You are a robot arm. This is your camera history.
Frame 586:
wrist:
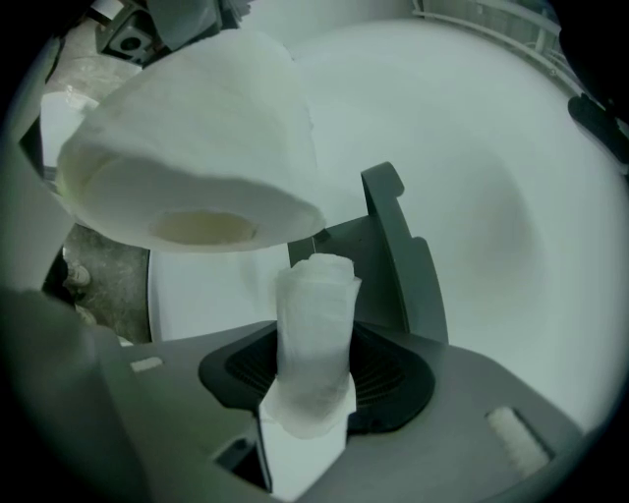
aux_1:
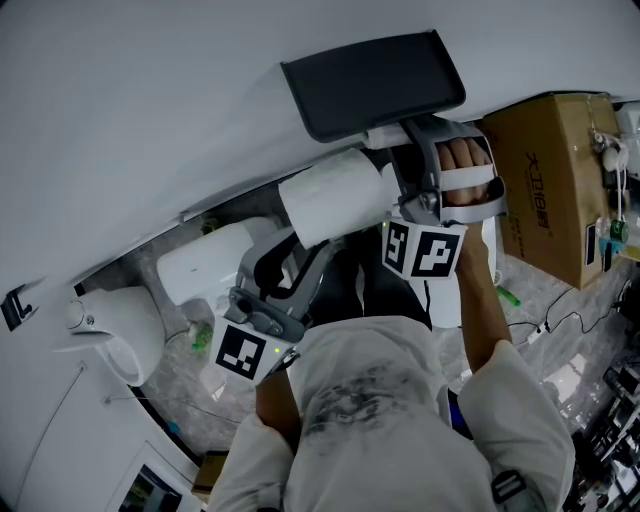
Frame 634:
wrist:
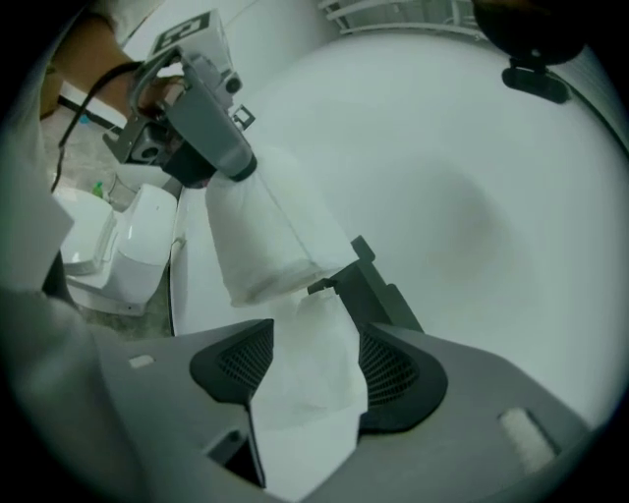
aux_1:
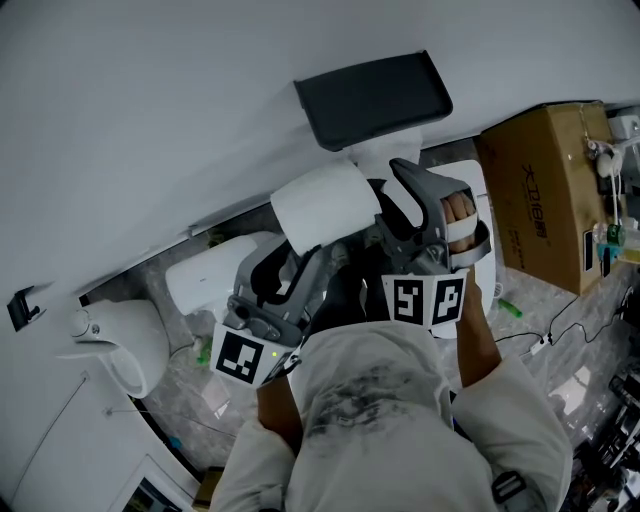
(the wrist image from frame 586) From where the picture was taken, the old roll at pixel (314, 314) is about 7.4 centimetres away.
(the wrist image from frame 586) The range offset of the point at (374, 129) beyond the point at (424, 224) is 4.4 centimetres.
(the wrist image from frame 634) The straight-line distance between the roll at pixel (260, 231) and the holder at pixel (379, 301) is 11.5 centimetres.
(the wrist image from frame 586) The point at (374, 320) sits 15.0 centimetres from the camera.
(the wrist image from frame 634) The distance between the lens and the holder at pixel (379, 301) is 12.2 centimetres.
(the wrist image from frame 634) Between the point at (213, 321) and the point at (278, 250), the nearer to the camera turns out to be the point at (278, 250).
